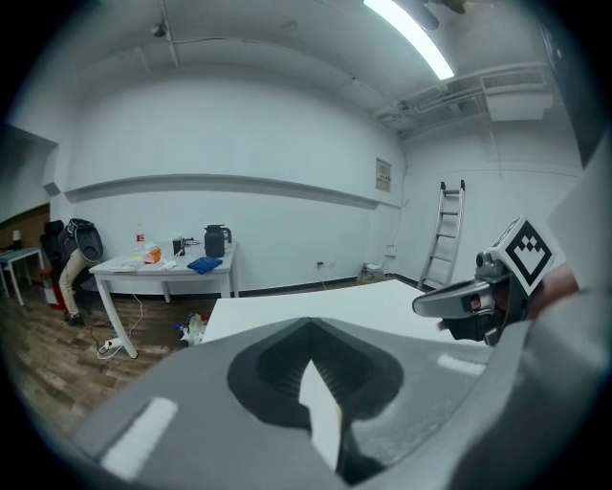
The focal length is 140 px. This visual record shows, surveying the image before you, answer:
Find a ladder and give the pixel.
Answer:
(449, 230)

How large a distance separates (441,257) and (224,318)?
2.668 m

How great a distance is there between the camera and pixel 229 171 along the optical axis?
1338 millimetres

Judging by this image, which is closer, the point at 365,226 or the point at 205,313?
the point at 205,313

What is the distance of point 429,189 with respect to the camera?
6.766 ft

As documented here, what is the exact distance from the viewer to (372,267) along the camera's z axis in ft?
6.739

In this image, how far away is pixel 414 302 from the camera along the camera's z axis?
17.2cm

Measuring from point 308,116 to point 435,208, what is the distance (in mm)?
2504

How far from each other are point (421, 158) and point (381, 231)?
5.608ft

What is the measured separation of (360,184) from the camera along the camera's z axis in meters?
2.040

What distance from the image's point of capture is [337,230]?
2.091 m

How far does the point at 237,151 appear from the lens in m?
1.320

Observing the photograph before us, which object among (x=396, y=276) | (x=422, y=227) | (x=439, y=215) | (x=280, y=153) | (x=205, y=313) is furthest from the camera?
(x=396, y=276)

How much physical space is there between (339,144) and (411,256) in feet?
7.653

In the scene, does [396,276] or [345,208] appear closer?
[345,208]

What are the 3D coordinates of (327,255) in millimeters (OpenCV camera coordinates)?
(293, 141, 2112)

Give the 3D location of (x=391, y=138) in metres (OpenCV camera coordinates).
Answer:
(1.632, -2.091, 2.192)

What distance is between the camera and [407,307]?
420 mm
